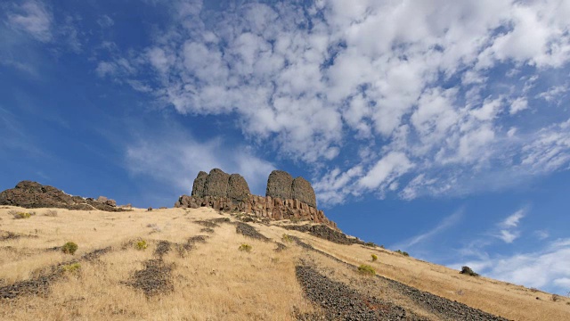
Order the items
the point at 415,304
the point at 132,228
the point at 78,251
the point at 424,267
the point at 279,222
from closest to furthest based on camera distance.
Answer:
the point at 415,304, the point at 78,251, the point at 132,228, the point at 424,267, the point at 279,222

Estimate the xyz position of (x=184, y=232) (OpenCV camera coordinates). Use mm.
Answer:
(-10962, 7844, 35750)

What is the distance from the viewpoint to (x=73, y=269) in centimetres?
1845

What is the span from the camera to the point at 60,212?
152 feet

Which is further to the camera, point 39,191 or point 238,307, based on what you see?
point 39,191

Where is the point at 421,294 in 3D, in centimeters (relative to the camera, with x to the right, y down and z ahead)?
(947, 929, 2264)

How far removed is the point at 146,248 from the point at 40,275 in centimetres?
920

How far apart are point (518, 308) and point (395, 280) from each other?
9765 millimetres

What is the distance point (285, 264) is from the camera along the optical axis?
25.0m

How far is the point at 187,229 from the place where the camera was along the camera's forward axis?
38031 millimetres

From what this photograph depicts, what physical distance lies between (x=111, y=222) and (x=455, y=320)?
4034 centimetres

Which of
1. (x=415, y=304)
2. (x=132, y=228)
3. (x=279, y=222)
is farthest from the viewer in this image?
(x=279, y=222)

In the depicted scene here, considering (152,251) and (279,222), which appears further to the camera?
(279,222)

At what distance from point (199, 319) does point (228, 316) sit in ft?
4.26

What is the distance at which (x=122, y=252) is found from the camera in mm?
23844

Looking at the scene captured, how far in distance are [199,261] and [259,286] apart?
6828 millimetres

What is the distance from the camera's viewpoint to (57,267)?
1928 cm

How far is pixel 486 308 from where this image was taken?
24266mm

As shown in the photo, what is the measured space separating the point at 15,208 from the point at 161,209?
23592 mm

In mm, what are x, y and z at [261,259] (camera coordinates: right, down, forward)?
(-1937, 8075, 26812)

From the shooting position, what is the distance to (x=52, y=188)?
189ft

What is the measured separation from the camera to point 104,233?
33562mm

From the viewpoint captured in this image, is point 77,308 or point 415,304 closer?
point 77,308
